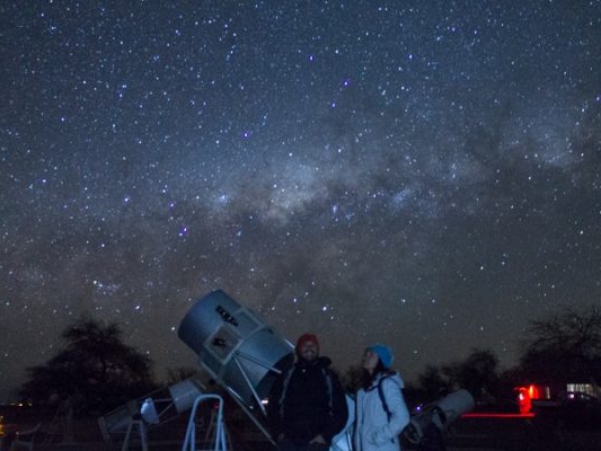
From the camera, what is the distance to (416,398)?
36.3 m

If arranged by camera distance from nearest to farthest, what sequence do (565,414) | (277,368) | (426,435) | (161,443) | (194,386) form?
(277,368) → (426,435) → (194,386) → (161,443) → (565,414)

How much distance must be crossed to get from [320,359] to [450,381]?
1863 inches

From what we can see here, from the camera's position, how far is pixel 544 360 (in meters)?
35.6

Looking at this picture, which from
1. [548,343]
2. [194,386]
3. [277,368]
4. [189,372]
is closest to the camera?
[277,368]

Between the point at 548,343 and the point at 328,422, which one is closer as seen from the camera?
the point at 328,422

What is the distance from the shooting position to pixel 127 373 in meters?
37.6

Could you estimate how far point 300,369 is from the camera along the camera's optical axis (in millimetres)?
5750

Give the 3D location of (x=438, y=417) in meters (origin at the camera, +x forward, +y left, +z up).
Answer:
(10.02, -1.87, -2.61)

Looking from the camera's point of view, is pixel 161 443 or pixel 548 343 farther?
pixel 548 343

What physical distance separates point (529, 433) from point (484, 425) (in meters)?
8.35

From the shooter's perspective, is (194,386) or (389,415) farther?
(194,386)

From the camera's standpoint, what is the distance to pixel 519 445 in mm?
16949

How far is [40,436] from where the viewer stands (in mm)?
21199

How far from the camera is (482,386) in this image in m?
49.9

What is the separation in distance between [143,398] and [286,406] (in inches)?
294

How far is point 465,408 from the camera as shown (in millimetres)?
12013

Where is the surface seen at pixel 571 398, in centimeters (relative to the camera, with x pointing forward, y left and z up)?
(2682, -985, -630)

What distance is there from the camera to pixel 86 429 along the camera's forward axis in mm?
23243

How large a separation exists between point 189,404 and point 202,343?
352cm

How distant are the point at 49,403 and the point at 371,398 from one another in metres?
32.6

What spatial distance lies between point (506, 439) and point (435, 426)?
10.2 metres

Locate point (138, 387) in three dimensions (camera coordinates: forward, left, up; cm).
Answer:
(3694, 812, -810)
